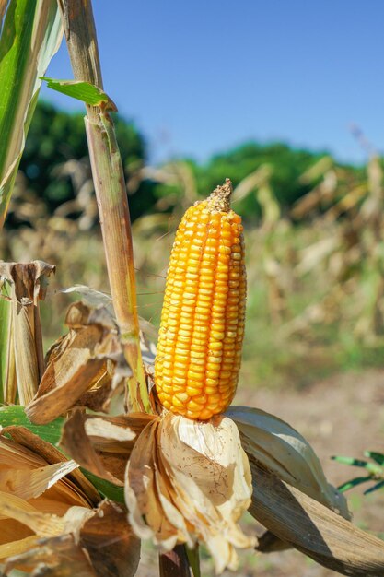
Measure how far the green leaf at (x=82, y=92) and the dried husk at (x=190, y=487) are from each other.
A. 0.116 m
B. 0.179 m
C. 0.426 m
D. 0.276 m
D. 0.276 m
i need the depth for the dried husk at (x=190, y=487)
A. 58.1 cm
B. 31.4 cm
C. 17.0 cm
A. 58.1 cm
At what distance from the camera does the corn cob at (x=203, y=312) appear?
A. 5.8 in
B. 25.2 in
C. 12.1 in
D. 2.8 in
B. 25.2 in
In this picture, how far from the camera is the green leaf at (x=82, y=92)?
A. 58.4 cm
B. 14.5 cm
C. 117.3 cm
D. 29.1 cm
A. 58.4 cm
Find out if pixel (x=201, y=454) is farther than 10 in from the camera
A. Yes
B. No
A. Yes
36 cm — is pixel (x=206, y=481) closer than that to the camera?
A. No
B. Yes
A. No
